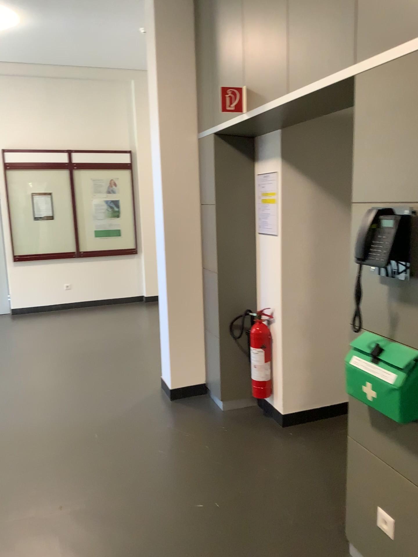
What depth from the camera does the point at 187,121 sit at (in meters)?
3.53

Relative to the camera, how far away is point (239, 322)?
3.52 m

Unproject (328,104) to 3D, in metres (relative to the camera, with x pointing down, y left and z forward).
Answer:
(-0.84, -0.60, 2.30)

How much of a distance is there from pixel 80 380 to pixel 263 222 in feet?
7.29

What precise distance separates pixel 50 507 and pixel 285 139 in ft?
8.41

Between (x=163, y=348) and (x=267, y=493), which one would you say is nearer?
(x=267, y=493)

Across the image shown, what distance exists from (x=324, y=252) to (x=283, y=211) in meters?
0.45

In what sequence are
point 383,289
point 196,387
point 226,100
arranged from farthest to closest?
1. point 196,387
2. point 226,100
3. point 383,289

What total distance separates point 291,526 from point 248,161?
2.31m

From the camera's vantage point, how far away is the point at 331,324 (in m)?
3.33

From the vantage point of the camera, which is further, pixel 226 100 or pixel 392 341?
pixel 226 100

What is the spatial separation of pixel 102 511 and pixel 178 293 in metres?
1.74

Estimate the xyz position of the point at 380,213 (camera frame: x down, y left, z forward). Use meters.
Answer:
(-0.21, -0.60, 1.61)

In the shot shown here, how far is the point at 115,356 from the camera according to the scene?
483 centimetres

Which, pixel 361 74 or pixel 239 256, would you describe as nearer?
pixel 361 74

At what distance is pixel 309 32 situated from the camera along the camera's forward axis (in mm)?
2088

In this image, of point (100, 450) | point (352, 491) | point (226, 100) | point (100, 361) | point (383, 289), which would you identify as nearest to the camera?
point (383, 289)

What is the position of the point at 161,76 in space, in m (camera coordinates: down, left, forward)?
(-1.47, 0.35, 3.47)

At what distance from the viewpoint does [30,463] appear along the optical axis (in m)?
2.91

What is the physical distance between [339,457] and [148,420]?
4.53 feet

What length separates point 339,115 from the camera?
2980mm

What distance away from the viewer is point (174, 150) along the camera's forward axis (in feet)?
11.7

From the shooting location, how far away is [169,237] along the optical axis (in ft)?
12.2
